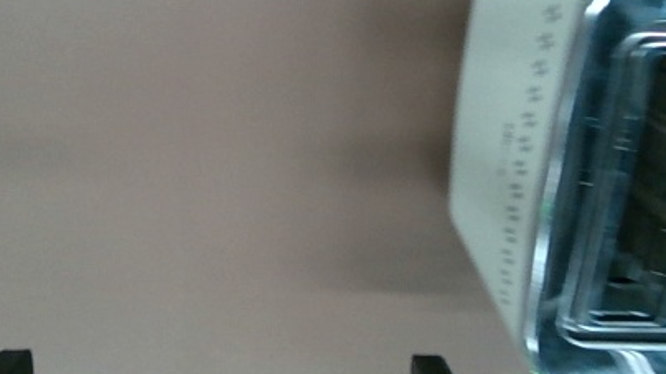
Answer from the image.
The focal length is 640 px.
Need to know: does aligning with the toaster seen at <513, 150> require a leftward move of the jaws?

no

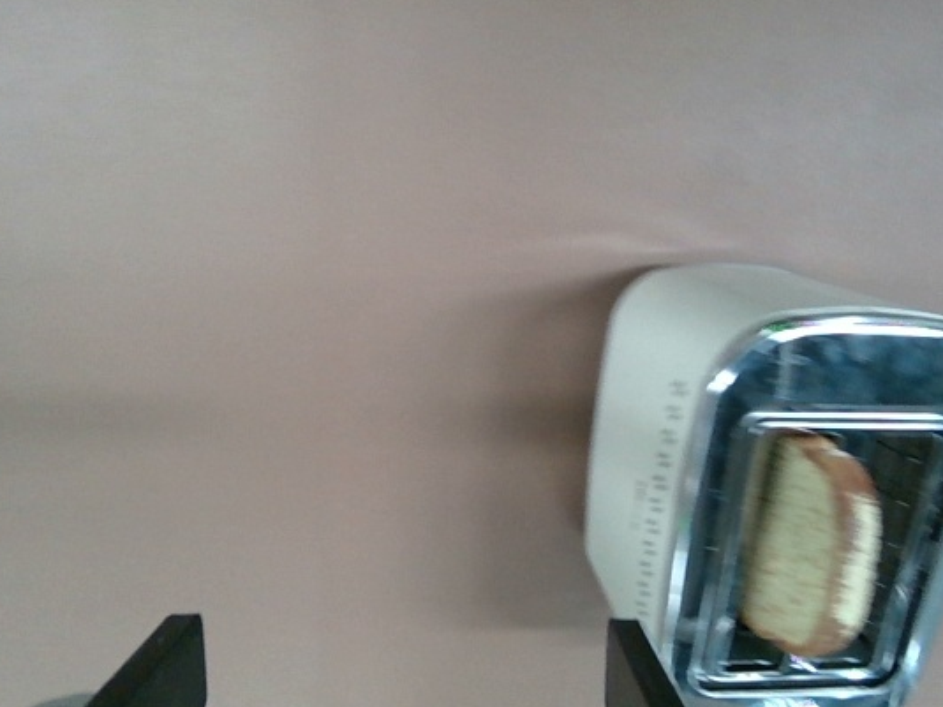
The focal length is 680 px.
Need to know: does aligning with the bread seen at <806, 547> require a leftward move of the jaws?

no

